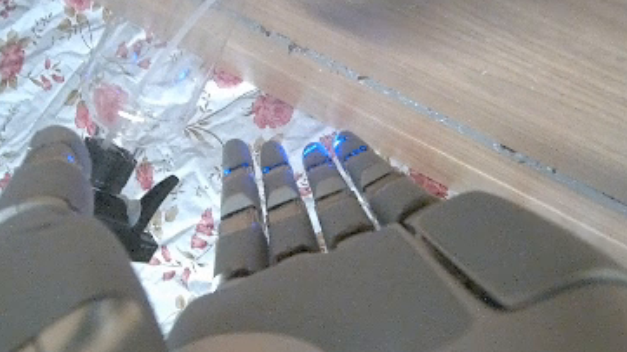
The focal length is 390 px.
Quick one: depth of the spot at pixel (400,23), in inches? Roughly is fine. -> 7in
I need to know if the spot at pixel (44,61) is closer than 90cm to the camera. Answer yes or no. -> yes
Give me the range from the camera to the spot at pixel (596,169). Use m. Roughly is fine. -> 0.24m
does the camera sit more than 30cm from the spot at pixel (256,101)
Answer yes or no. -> yes
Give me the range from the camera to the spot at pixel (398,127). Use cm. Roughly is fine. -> 37cm
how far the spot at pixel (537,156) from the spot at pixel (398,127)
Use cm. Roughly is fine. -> 12cm
